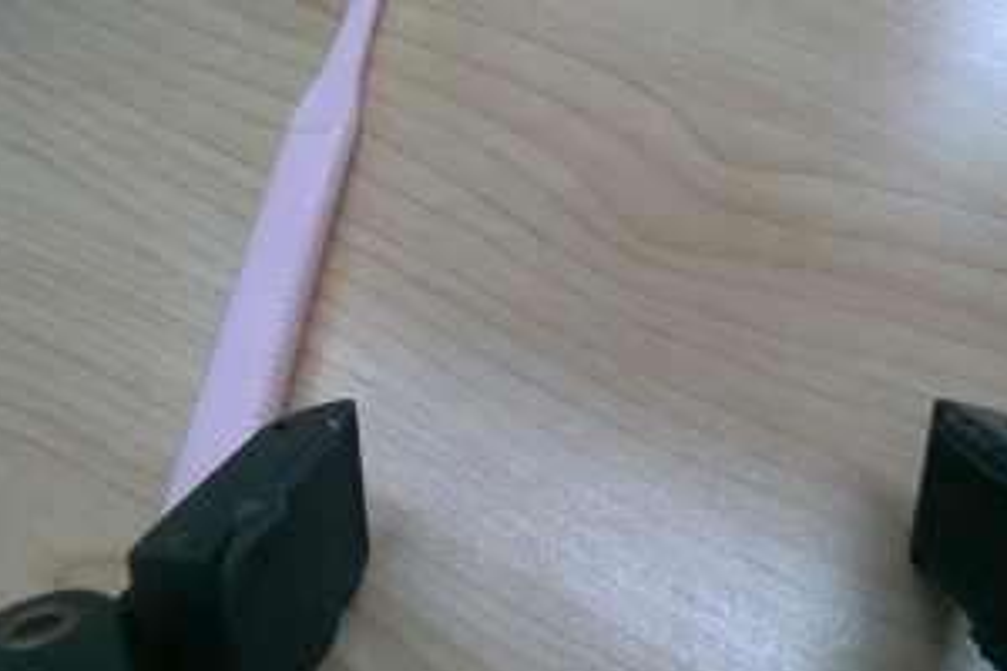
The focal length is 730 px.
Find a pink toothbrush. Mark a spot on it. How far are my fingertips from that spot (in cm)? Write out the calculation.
Where the fingertips would meet: at (633, 444), depth ≈ 11.2 cm
Pink toothbrush: at (250, 374), depth ≈ 11.4 cm
Forward = object depth - fingertip depth = 11.4 - 11.2 = 0.2 cm
Right of the fingertips ≈ -6.0 cm
Down from the fingertips ≈ -1.1 cm
Distance = √(forward² + right² + down²) = √(0.2² + (-6.0)² + (-1.1)²) = 6.1 cm
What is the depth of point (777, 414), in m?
0.115
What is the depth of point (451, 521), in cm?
10.7
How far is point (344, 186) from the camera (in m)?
0.139
